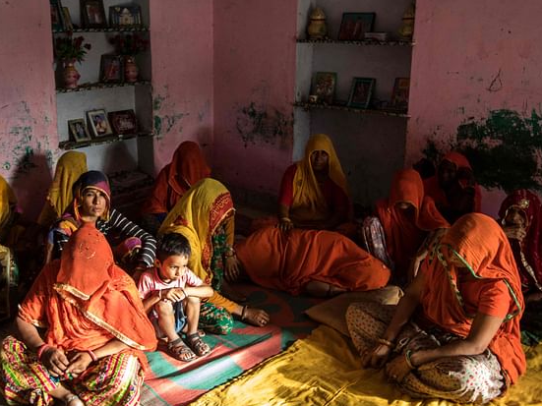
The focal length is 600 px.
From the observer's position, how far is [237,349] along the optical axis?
349 centimetres

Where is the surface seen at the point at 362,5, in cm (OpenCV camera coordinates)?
(85, -185, 567)

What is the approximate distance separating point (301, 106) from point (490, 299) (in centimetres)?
355

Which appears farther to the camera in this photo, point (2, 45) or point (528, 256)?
point (2, 45)

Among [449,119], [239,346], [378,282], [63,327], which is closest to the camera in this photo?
[63,327]

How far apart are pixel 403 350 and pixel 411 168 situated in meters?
2.16

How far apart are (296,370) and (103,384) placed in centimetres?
105

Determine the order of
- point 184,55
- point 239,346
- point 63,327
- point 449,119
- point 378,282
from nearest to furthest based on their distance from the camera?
1. point 63,327
2. point 239,346
3. point 378,282
4. point 449,119
5. point 184,55

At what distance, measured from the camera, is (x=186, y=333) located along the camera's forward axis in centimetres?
354

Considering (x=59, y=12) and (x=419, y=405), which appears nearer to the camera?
(x=419, y=405)

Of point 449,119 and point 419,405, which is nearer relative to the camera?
point 419,405

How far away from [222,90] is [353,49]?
1.58 metres

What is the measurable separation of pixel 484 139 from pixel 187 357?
9.69 feet

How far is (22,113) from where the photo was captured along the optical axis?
5.05 metres

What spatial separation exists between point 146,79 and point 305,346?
12.2ft

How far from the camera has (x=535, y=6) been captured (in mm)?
4387

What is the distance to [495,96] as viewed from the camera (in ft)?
15.4

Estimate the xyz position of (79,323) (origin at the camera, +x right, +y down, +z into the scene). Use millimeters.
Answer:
(-941, 594, 2872)

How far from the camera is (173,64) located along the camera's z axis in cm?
624

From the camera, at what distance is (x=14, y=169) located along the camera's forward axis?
509 cm

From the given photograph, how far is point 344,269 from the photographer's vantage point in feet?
13.9

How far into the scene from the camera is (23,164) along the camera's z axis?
5141 millimetres

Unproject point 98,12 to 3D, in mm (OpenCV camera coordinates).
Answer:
(-1705, -1891, 5827)
